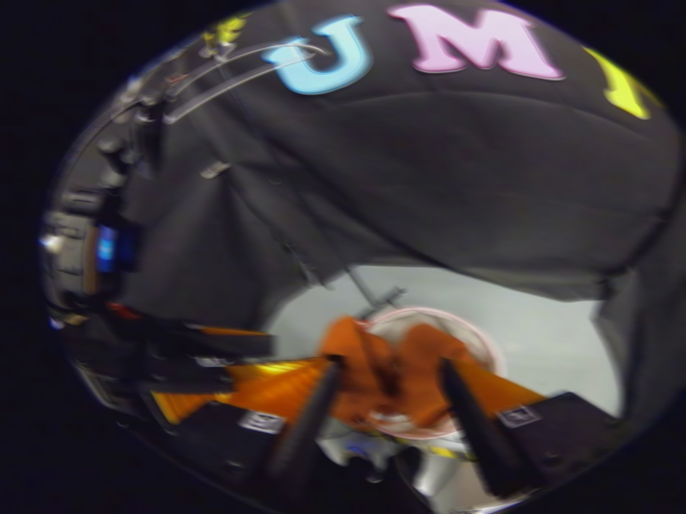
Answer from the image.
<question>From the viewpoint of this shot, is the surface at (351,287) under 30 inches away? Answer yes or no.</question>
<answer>No.</answer>
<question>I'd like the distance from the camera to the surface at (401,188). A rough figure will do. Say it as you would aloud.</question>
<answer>Twenty-eight inches.</answer>
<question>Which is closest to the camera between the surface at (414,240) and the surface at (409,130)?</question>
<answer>The surface at (409,130).</answer>
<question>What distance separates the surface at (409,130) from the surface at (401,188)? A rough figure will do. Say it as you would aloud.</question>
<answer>Nine inches.</answer>
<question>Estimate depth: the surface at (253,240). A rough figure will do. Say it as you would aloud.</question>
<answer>Forty-four inches.</answer>
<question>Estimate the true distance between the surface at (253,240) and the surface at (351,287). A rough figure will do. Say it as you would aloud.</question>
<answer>Twenty-three inches.</answer>
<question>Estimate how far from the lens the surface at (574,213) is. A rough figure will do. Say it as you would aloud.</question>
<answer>Sixteen inches.</answer>
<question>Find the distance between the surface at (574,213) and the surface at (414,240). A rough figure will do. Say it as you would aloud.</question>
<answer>Twenty-five inches.</answer>
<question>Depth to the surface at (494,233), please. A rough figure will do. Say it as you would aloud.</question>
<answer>Twenty-six inches.</answer>
